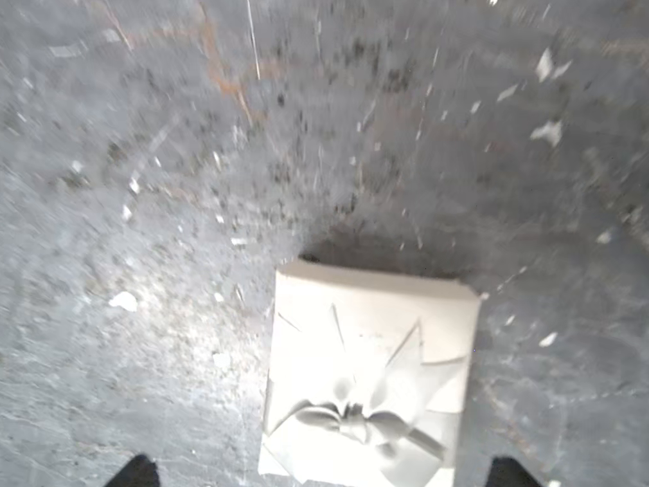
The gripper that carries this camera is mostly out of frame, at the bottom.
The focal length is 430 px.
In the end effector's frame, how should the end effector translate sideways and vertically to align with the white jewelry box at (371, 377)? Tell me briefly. Move 0.8 centimeters right and 2.1 centimeters down.
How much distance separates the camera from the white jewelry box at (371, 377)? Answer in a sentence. In this image, the depth of the white jewelry box at (371, 377) is roughly 14.8 centimeters.
